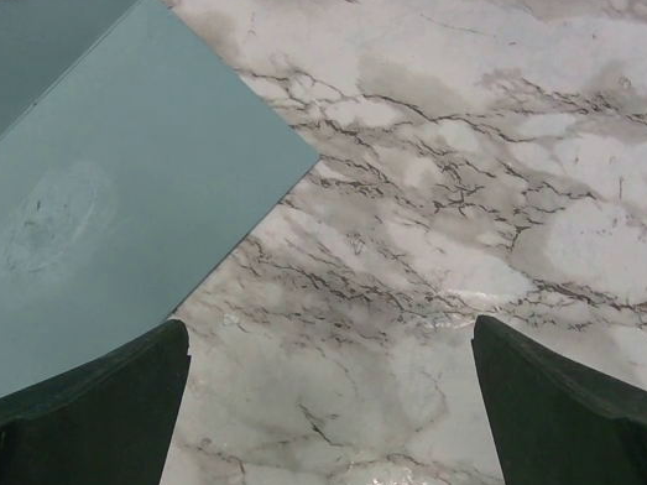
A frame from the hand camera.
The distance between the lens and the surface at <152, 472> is 0.120 m.
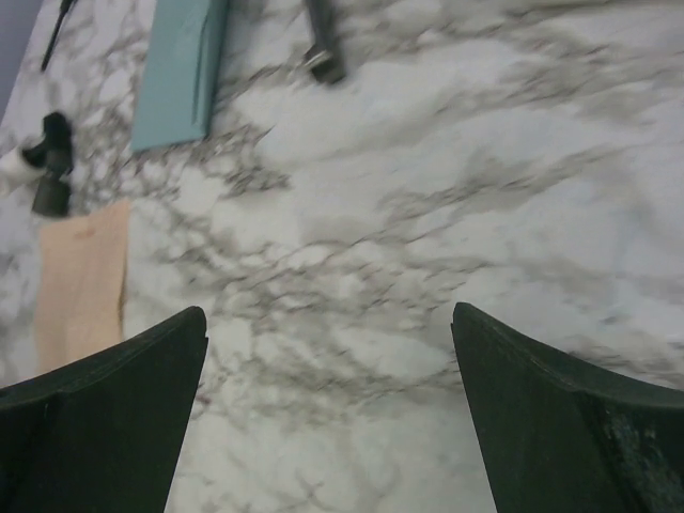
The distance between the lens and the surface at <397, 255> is 0.256 m.
